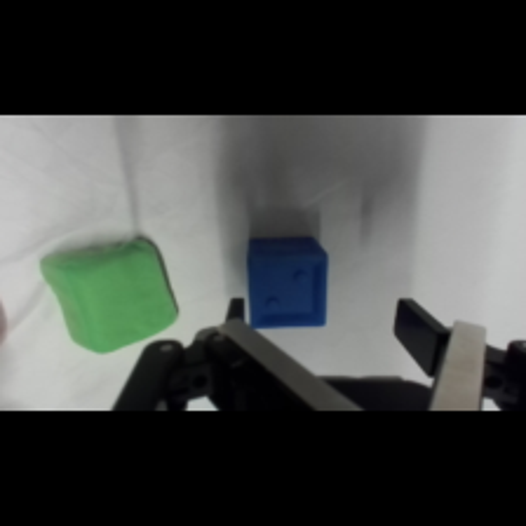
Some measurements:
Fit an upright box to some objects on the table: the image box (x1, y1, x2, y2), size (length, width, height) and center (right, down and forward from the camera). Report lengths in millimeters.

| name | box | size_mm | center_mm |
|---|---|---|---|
| blue cube | [249, 237, 329, 329] | [55, 52, 54] | [17, 11, 212] |
| green block | [40, 240, 178, 355] | [88, 75, 41] | [-120, 25, 223] |

